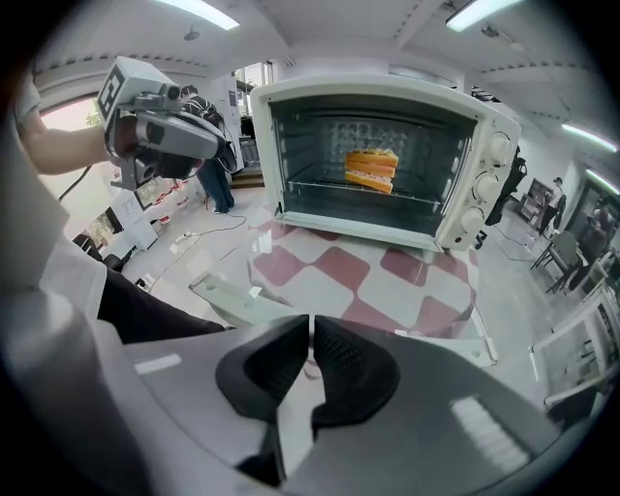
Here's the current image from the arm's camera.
The spot at (x=243, y=119) vs the spot at (x=271, y=139), which is nearer the lens? the spot at (x=271, y=139)
How much distance separates the camera from the spot at (x=233, y=182) in millimeters? 2624 mm
Please tell me the depth of the toaster oven seen at (x=379, y=156) as seen from the camera. (in millimeters) 220 mm
